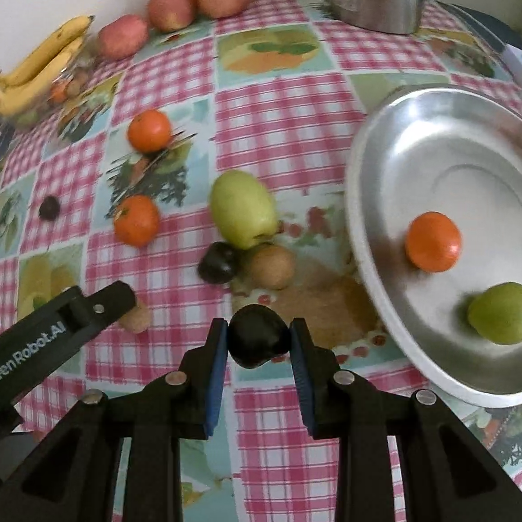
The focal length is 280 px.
For the small brown kiwi at (273, 264) versus the large green fruit at (242, 209), the bigger one in real life is the large green fruit.
Relative to the large green fruit at (242, 209), the small brown kiwi at (273, 264) is, in the camera's directions, 1.7 cm to the right, 3.0 cm down and 0.2 cm forward.
